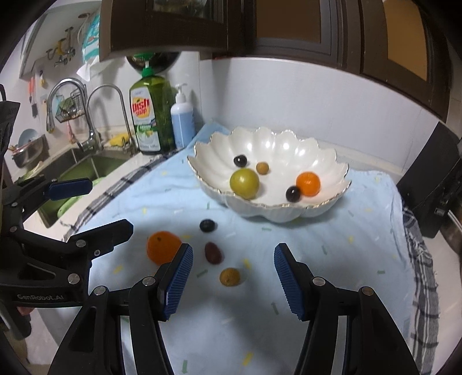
[request] For the sentence 'the small brown round fruit at (230, 276) is ___ than the small orange fruit at (308, 183)', which word would give a wrong statement, bigger or smaller?
A. smaller B. bigger
[reply] B
[request] Someone mistakenly called the bigger of these two the smaller one. Which did they call smaller, the small brown round fruit at (230, 276) or the small orange fruit at (308, 183)?
A. the small orange fruit B. the small brown round fruit
[reply] A
[request] If a pan meant to centre the small orange fruit at (308, 183) went the right way but far too far, which edge of the view would the small orange fruit at (308, 183) drift toward, right or left?
A. left B. right
[reply] A
[request] Does reaching the small brown round fruit at (230, 276) with the camera take a longer move than reaching the green fruit at (244, 183)?
A. no B. yes
[reply] A
[request] Suppose someone rolled the small orange fruit at (308, 183) directly at the small brown round fruit at (230, 276). Would it head toward the right or left of the photo?
A. left B. right
[reply] A
